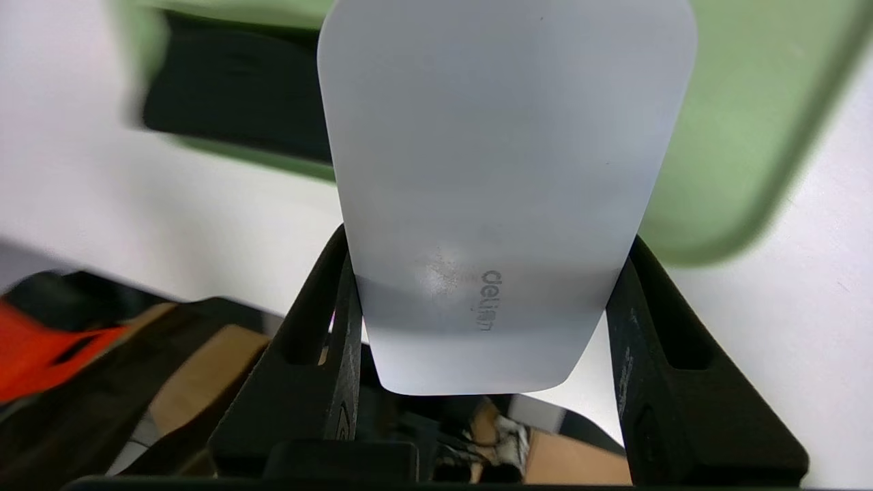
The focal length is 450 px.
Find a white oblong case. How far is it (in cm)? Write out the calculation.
Location: (505, 170)
Opposite edges: (339, 197), (649, 197)
Span in pixels = 649 − 339 = 310 px
Physical span ≈ 7.0 cm
Depth = focal length × physical span ÷ span in pixels = 450 × 7.0 ÷ 310 = 10.2 cm
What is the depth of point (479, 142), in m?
0.092
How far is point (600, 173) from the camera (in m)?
0.097
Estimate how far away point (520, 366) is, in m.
0.148
